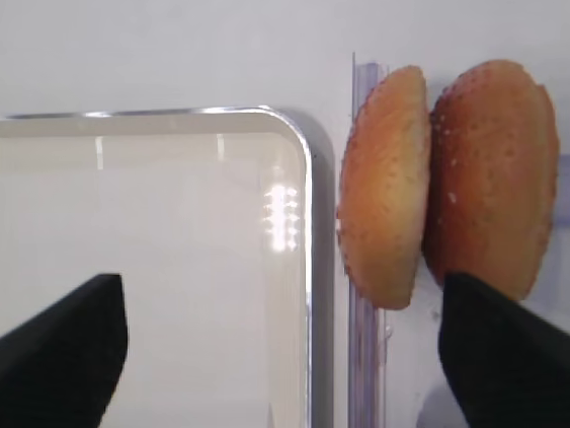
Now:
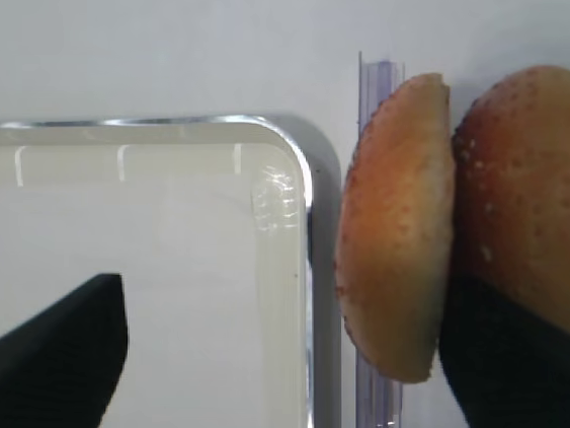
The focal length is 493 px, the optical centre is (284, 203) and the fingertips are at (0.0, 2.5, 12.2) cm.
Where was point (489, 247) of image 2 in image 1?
[454, 193]
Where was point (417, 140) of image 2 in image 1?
[403, 110]
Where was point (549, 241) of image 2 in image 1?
[498, 182]
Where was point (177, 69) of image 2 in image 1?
[190, 67]
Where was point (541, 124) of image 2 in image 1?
[492, 98]
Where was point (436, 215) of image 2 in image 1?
[417, 163]
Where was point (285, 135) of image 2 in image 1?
[289, 122]
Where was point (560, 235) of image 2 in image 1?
[506, 177]
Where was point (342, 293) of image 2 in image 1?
[344, 233]
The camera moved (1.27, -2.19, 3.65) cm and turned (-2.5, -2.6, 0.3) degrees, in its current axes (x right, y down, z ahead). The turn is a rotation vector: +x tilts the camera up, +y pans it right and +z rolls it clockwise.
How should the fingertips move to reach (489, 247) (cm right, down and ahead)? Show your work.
In image 1: (454, 193)
Lens distortion: small
With the camera's turn undone = (454, 193) rotated by (2.5, 2.6, -0.3) degrees = (480, 170)
Shift in y = 170 - 247 = -77 px
Pixels from centre = 170 - 203 = -33 px
Depth = (focal length * move down - pixels from centre * move ahead) / shift = (493 * (-2.19) - (-33) * 3.65) / (-77) = (-1079.67 - (-120.45)) / (-77) = -959.22 / (-77) = 12.5 cm
Right of the camera = (x - centre x) * depth / focal length = (489 - 284) * 12.5 / 493 = 5.2 cm
Down from the camera = (y - centre y) * depth / focal length = (247 - 203) * 12.5 / 493 = 1.1 cm
From the fingertips = (right, down, depth) - fingertips = (5.2, 1.1, 12.5) - (0.0, 2.5, 12.2) = (5.2, -1.4, 0.3) cm
Between the fingers? no
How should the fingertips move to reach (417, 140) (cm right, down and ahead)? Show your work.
In image 1: (403, 110)
Lens distortion: small
With the camera's turn undone = (403, 110) rotated by (2.5, 2.6, -0.3) degrees = (428, 86)
Shift in y = 86 - 140 = -54 px
Pixels from centre = 86 - 203 = -117 px
Depth = (focal length * move down - pixels from centre * move ahead) / shift = (493 * (-2.19) - (-117) * 3.65) / (-54) = (-1079.67 - (-427.05)) / (-54) = -652.62 / (-54) = 12.1 cm
Right of the camera = (x - centre x) * depth / focal length = (417 - 284) * 12.1 / 493 = 3.3 cm
Down from the camera = (y - centre y) * depth / focal length = (140 - 203) * 12.1 / 493 = -1.5 cm
From the fingertips = (right, down, depth) - fingertips = (3.3, -1.5, 12.1) - (0.0, 2.5, 12.2) = (3.3, -4.0, -0.1) cm
Between the fingers? no
